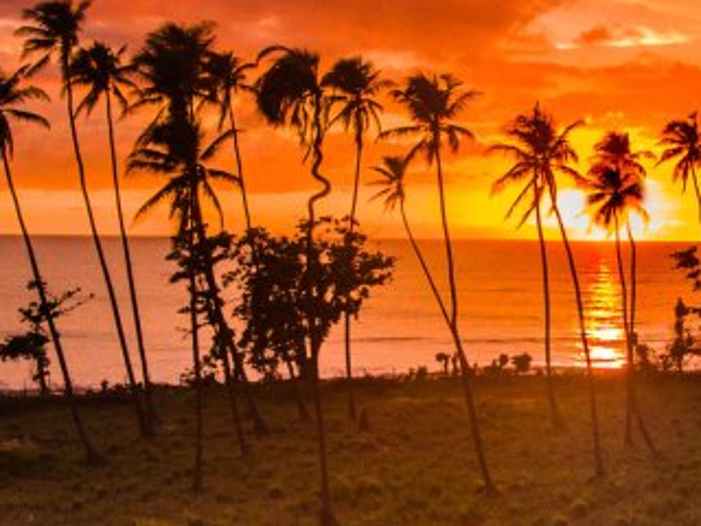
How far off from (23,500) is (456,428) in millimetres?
22175

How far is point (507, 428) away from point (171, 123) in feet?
78.7

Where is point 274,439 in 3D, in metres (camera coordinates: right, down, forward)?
(-3.73, 9.34, 52.41)

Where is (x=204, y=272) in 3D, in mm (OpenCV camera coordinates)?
(-7465, 578, 53898)

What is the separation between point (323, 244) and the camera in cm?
6621

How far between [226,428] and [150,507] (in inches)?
715

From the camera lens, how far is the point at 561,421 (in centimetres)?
5388

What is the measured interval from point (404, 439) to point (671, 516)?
19.9 metres

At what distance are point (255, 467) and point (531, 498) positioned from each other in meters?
13.9

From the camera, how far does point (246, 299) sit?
225ft

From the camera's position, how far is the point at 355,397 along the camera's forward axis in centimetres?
6874

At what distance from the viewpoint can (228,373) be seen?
51.6 m

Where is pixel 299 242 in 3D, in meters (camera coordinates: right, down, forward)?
(-3.16, -1.34, 66.75)

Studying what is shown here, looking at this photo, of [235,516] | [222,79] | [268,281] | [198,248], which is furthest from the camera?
[268,281]

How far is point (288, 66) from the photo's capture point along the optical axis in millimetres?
35691

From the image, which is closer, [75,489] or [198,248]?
[75,489]

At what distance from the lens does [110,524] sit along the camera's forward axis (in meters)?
35.6

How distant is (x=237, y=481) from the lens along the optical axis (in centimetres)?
4311

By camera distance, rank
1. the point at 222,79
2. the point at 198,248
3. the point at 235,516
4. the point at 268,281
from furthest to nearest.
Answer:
the point at 268,281
the point at 198,248
the point at 222,79
the point at 235,516

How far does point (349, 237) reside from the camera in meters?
65.3

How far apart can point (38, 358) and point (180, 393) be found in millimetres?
9874

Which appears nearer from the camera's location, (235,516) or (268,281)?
(235,516)

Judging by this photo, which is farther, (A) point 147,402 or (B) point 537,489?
(A) point 147,402
